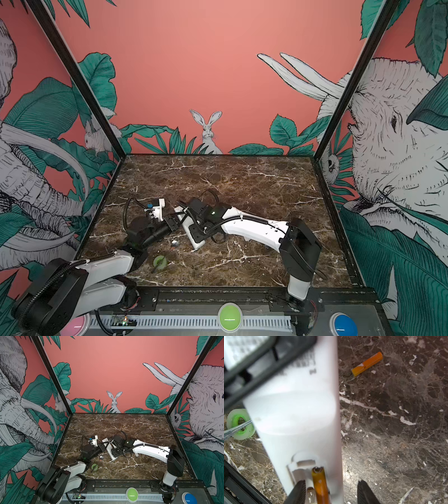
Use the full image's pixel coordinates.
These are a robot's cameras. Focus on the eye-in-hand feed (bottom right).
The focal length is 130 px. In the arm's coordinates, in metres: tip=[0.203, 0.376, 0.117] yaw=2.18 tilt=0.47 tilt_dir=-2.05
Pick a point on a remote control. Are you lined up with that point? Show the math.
Remote control: pixel (300, 416)
Going straight down, the gripper lands at: (329, 487)
Gap right in the picture: about -0.007 m
Gap up in the picture: about 0.051 m
Picture right, in the arm's axes = (cos(yaw), sin(yaw)) = (cos(2.18), sin(2.18)) = (-0.572, 0.820)
Picture up, in the arm's axes = (-sin(yaw), cos(yaw)) = (-0.820, -0.572)
Move = gap right * picture right + gap up * picture up = -0.007 * (-0.572, 0.820) + 0.051 * (-0.820, -0.572) = (-0.038, -0.035) m
Goal = tip + move = (0.203, 0.376) + (-0.038, -0.035) = (0.165, 0.341) m
Length of the move = sqrt((-0.038)^2 + (-0.035)^2) = 0.052 m
Lined up (within 0.02 m)? 0.052 >= 0.02, so no
